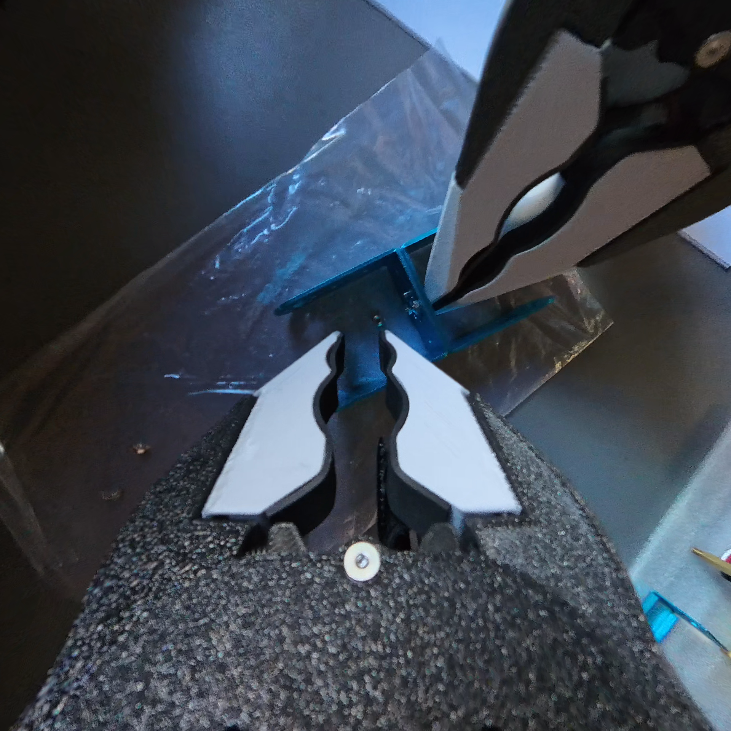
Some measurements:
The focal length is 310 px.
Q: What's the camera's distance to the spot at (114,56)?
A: 14.4 cm.
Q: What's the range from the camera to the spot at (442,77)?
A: 16.2 cm.
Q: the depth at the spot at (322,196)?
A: 15.9 cm.
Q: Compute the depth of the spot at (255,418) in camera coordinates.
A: 8.6 cm.
